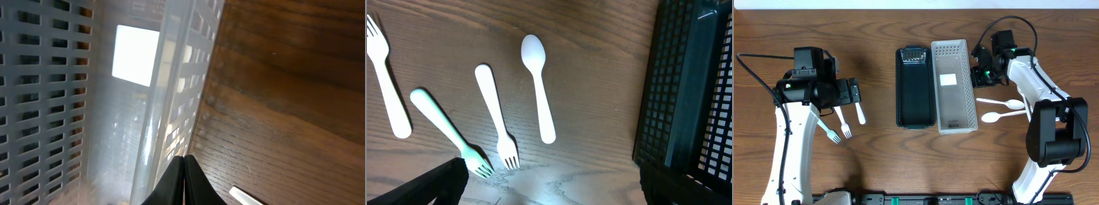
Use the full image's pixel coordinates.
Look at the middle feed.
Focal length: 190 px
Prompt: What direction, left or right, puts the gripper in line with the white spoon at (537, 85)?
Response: left

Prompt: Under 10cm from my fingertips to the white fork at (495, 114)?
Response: no

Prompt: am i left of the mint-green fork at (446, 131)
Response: no

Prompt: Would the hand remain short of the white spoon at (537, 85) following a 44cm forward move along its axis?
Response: no

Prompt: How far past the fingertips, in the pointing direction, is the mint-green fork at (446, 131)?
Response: 14.6cm

